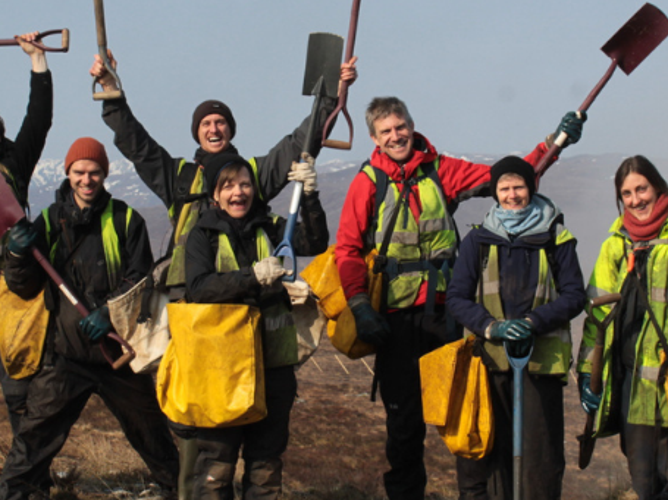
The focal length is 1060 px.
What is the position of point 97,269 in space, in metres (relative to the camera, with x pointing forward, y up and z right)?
(6.52, -0.12, -1.46)

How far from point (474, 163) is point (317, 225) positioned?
3.41 ft

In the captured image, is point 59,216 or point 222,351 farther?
point 59,216

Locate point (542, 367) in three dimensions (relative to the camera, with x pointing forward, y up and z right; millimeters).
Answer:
(5371, -598, 1062)

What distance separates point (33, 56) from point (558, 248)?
11.5 feet

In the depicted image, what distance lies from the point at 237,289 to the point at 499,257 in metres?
1.37

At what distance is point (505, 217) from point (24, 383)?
316 cm

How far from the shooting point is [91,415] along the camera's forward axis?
16.5 meters

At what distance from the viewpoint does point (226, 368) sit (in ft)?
17.7

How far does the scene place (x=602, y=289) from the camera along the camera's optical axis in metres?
5.70

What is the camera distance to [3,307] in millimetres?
6415

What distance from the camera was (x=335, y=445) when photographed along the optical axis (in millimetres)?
17273

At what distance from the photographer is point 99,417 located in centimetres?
1642

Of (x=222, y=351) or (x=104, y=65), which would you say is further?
(x=104, y=65)

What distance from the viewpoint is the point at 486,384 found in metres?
5.41

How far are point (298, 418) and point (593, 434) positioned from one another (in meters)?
14.0

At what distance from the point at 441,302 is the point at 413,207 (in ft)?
1.86

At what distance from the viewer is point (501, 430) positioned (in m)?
5.63

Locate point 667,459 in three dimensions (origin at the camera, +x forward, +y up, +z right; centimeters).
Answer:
(545, -109, 172)

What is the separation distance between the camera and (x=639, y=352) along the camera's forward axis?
550 centimetres
